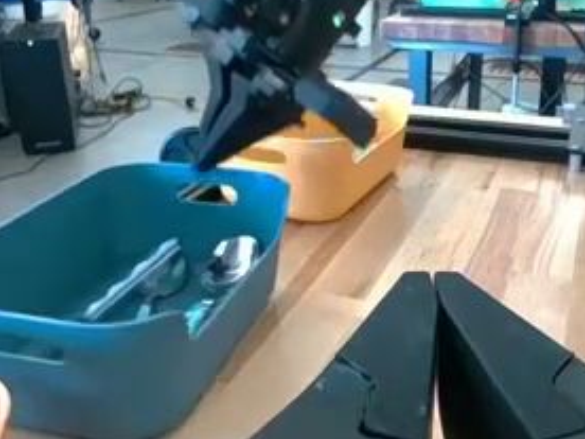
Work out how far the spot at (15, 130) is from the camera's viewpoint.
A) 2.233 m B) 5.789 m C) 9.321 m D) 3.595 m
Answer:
D
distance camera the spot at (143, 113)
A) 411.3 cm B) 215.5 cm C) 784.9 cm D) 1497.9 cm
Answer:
A
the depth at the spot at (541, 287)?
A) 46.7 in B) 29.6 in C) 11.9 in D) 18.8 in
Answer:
D
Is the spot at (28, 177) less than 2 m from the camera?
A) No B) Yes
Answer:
A
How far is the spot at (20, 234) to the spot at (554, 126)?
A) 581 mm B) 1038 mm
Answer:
A
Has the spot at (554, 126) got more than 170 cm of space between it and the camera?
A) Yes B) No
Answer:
B
